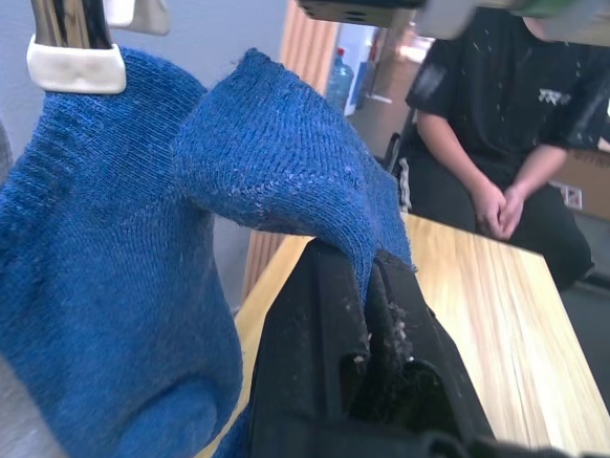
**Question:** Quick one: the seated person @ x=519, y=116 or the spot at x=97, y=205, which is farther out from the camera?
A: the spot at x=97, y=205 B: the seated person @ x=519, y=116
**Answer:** B

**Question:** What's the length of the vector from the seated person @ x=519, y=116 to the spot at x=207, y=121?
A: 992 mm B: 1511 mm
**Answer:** A

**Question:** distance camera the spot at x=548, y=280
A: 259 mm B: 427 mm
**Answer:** B

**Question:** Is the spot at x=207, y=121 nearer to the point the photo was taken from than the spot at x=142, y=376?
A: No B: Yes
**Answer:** B

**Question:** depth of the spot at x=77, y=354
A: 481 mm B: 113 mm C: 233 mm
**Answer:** B

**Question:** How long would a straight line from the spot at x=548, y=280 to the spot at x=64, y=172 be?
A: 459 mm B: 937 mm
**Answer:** A

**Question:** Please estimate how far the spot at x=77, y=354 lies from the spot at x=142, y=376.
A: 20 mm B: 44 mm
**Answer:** A

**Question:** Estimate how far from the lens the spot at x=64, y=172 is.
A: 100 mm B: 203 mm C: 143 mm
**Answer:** A

